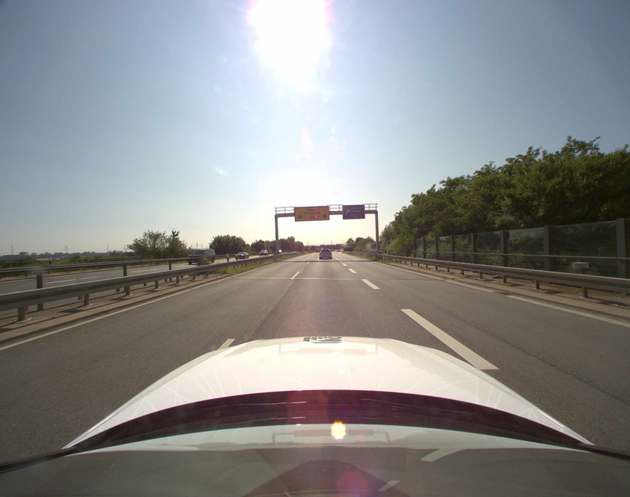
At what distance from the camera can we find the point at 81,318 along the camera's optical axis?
526cm

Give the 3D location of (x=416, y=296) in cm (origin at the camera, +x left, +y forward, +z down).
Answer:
(-302, 736, 151)

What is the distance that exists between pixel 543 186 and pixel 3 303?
1053 inches

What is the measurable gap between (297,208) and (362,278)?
83.7ft

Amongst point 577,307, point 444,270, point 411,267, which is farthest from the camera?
point 411,267

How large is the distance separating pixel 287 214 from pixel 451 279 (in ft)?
91.8

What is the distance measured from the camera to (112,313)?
5.82 meters

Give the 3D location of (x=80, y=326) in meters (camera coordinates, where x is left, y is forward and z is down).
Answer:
(4.88, 4.81, 1.60)

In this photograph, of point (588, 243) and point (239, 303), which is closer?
point (239, 303)

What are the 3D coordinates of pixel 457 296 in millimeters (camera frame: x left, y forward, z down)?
(-4206, 7181, 1487)

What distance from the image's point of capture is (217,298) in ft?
24.6

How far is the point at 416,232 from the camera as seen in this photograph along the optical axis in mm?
36051

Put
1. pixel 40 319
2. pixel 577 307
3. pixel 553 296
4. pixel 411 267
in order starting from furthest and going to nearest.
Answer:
1. pixel 411 267
2. pixel 553 296
3. pixel 577 307
4. pixel 40 319

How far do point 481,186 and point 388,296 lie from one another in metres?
23.8

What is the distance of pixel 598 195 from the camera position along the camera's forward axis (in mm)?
15158

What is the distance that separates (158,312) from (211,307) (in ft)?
3.95

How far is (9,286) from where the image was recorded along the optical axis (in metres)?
12.9

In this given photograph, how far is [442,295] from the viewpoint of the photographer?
7285mm

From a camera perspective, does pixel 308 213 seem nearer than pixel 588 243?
No

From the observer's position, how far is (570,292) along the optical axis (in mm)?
6814

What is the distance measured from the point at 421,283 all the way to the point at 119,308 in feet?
33.7

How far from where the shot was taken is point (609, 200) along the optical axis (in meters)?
15.1

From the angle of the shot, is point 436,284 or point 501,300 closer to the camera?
point 501,300
